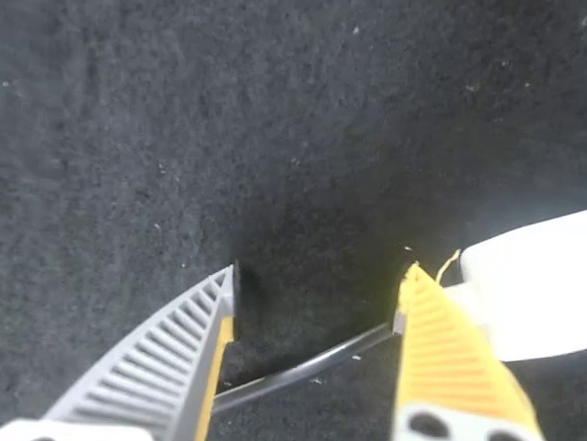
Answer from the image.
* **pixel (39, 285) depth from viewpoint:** 120 millimeters
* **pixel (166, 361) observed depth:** 91 millimeters
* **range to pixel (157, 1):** 104 millimeters
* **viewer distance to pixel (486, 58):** 115 millimeters
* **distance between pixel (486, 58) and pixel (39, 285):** 128 millimeters
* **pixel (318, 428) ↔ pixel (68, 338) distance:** 76 millimeters
